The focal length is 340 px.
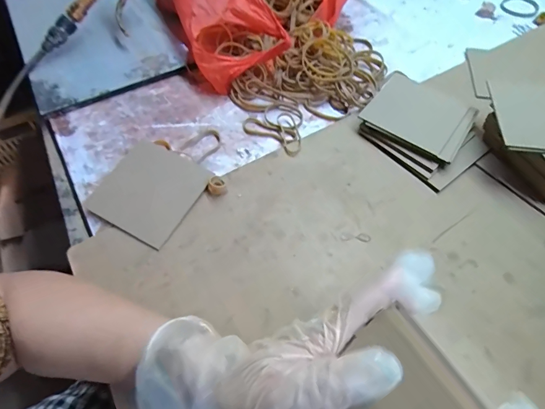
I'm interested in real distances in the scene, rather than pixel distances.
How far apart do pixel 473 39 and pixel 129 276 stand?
612 mm

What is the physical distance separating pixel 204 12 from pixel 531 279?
51.9 cm

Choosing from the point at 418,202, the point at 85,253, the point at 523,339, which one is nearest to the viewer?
the point at 523,339

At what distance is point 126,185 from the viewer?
39.0cm

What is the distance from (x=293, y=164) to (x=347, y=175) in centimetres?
6.6

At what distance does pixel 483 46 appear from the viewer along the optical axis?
544mm

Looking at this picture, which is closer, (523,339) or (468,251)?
(523,339)

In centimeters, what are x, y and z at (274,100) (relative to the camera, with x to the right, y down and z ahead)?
(0.3, -14.5, 48.2)

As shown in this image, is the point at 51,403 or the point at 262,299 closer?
the point at 262,299

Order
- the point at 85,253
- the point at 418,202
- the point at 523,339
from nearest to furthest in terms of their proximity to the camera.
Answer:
the point at 523,339 < the point at 85,253 < the point at 418,202

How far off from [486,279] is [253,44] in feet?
1.434

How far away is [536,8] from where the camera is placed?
0.590 m

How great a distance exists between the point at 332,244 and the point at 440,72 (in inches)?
13.53

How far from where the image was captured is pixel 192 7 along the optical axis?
0.488m

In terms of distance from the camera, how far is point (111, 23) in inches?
22.46

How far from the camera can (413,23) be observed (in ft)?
1.931

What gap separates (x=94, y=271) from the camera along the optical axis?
0.345 meters

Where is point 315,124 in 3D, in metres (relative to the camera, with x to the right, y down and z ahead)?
(0.058, -0.107, 0.462)

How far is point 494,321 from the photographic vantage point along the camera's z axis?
32.2cm

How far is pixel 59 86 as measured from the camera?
0.480 metres

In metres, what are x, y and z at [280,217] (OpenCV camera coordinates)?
(0.009, 0.014, 0.384)

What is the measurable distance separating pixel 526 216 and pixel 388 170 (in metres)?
0.156
